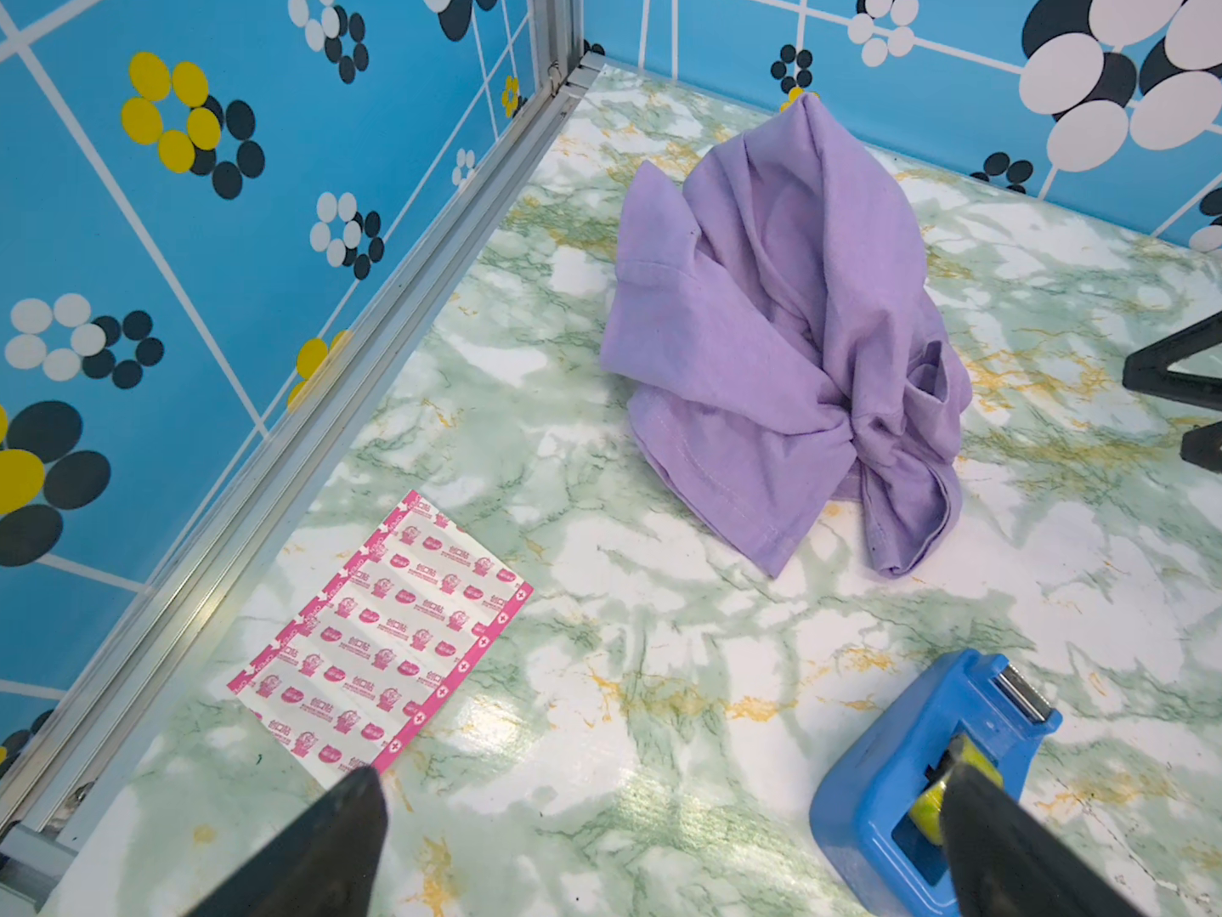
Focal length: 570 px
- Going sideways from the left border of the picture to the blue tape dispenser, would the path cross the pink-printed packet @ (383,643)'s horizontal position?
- yes
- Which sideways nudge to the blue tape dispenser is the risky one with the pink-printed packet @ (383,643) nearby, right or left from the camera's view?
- left
